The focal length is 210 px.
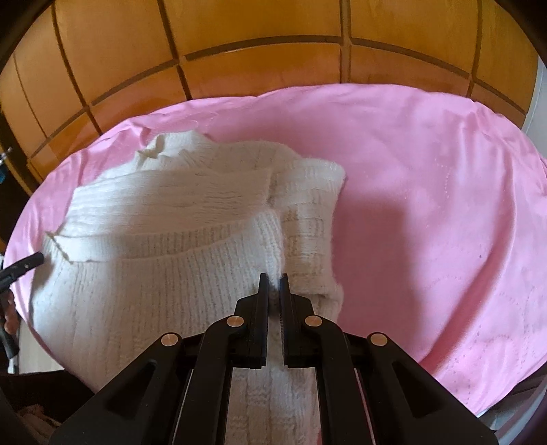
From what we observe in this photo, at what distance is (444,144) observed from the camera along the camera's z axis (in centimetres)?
25.5

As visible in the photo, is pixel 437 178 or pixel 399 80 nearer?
pixel 437 178

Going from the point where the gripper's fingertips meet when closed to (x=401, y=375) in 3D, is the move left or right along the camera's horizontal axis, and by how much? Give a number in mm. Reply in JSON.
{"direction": "right", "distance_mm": 44}

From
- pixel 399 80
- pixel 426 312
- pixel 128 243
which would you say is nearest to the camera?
pixel 426 312

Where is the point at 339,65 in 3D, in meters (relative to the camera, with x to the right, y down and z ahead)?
(0.144, -0.361, 0.348)

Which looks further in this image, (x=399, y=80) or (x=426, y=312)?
(x=399, y=80)

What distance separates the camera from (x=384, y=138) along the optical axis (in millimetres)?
273

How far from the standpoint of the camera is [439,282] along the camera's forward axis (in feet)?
0.517

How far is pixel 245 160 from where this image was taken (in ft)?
0.789

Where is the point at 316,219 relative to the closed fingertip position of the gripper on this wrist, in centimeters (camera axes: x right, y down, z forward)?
(3.5, -4.5, 5.3)

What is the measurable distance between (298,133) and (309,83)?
0.218 metres

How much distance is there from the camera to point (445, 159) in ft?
0.789

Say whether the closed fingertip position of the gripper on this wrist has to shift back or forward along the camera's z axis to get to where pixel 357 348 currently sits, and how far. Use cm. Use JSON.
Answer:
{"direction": "back", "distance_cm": 5.9}

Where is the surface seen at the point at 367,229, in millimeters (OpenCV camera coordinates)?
(92, 0, 198)

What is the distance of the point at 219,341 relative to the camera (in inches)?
2.66

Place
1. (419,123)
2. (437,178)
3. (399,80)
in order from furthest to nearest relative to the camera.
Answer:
(399,80), (419,123), (437,178)

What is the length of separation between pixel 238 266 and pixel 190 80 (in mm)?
489

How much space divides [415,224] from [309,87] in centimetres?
35.7

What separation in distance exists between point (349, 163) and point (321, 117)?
11.9 cm

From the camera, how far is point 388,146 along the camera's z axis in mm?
262

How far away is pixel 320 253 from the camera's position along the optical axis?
166 millimetres

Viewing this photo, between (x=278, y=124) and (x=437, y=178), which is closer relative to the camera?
(x=437, y=178)

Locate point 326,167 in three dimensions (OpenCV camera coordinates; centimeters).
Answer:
(5.5, -6.6, 21.3)

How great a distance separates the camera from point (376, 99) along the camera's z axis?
323 millimetres

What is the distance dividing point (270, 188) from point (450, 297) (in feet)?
0.711

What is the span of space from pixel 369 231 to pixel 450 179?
0.178m

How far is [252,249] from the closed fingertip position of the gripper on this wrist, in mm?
40
